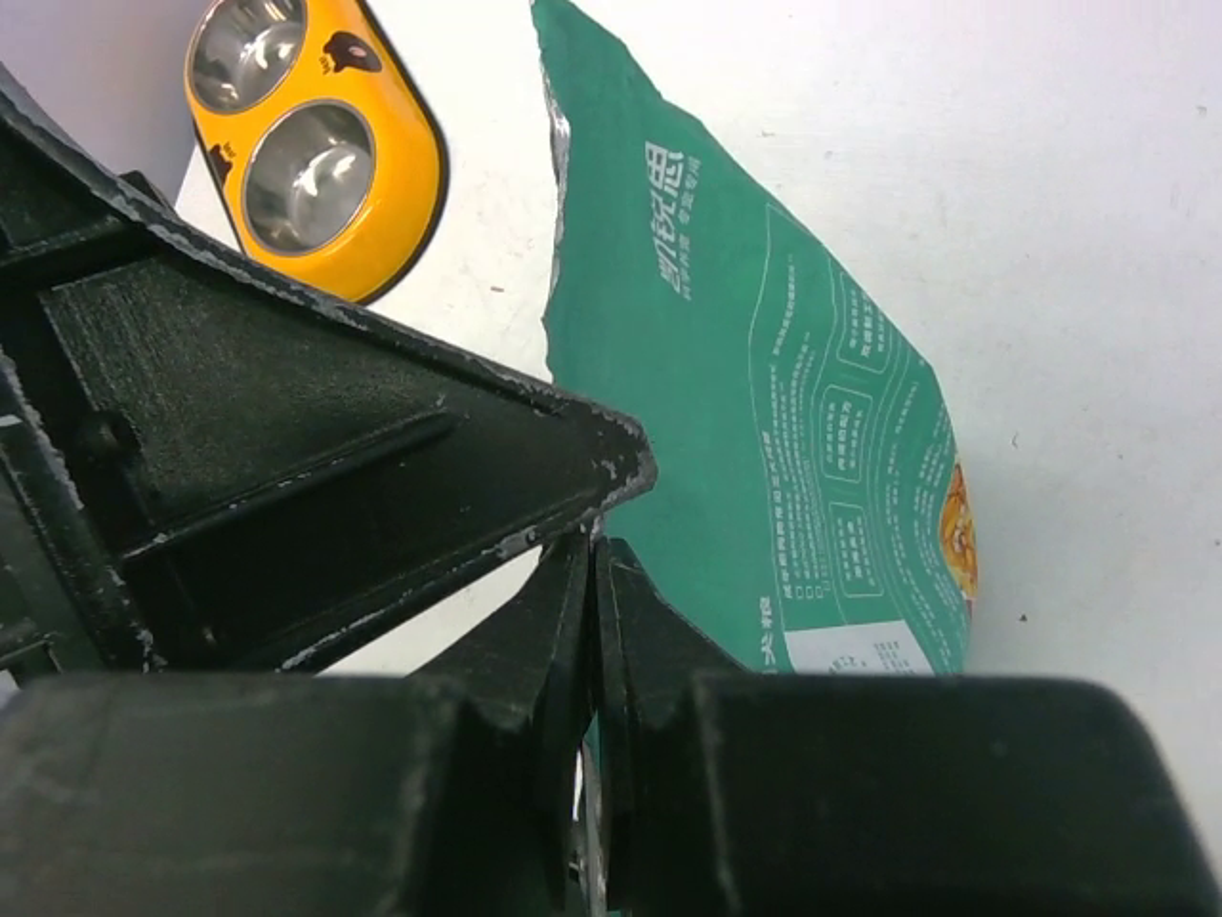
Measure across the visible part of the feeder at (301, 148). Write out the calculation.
True size ~ 19.7 cm
Endpoints: (216, 182), (422, 101)
Size in the image = sqrt((422 - 216)**2 + (182 - 101)**2) = 221 px
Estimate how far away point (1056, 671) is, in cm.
42.0
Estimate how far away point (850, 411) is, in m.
0.233
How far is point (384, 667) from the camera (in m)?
0.568
